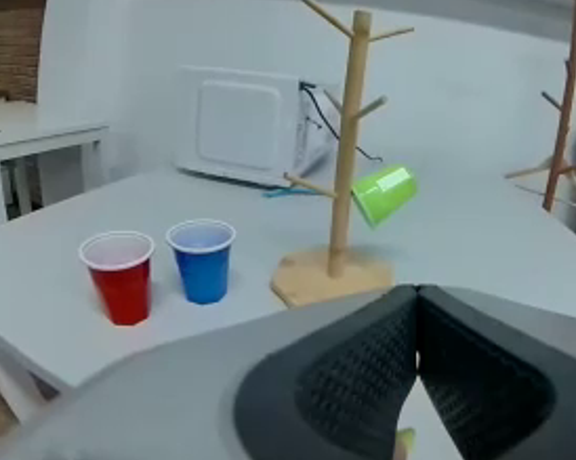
The point at (202,3) lies at roughly 119.4 centimetres from the camera.
From where the picture was taken, the point at (289,127) is about 67.2 centimetres away.
The point at (425,64) lies at roughly 99.2 centimetres from the camera.
